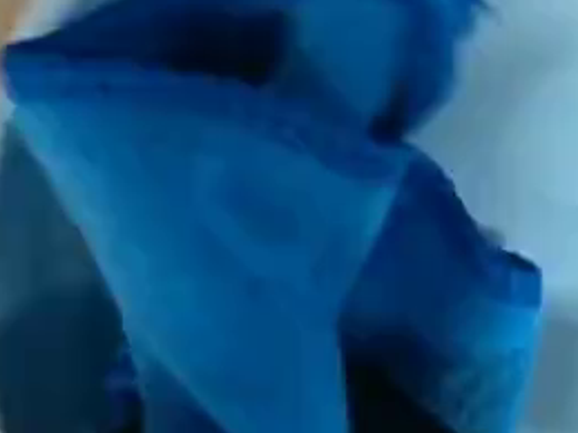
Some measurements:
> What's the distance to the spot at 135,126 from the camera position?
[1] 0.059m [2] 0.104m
2
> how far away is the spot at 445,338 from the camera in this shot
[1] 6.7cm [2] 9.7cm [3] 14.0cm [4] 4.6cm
3
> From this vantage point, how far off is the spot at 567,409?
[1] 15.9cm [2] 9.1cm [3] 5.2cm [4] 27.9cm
1
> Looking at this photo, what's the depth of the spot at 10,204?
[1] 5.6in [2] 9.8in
1
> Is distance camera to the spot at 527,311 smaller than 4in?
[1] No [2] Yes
1
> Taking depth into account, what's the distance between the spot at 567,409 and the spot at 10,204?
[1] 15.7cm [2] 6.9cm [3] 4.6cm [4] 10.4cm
4
